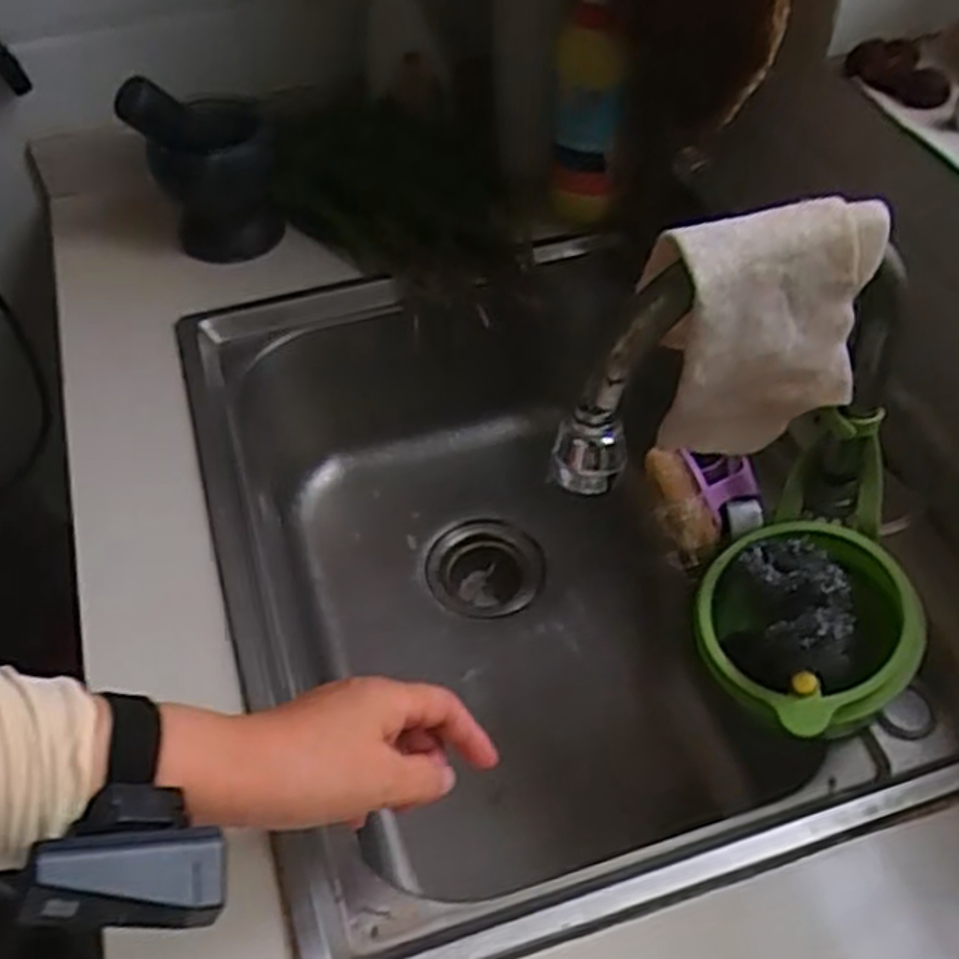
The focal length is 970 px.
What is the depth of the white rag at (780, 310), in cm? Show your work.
Edge pixels: (762, 209), (760, 450)
True span ≈ 12.2 cm
Apparent span = √((762 - 760)² + (450 - 209)²) = 241 px
Depth = focal length × true span / apparent span = 970 × 12.2 / 241 = 49.1 cm
